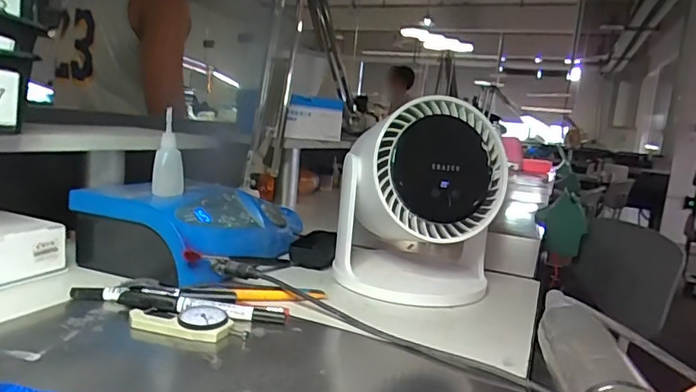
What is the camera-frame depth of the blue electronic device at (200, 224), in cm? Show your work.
Edge pixels: (75, 237), (302, 230)
True span across the view ≈ 27.4 cm
Apparent span = √((302 - 75)² + (237 - 230)²) = 227 px
Focal length ≈ 500 px
Distance = focal length · true span / apparent span = 500 · 27.4 / 227 = 60.4 cm
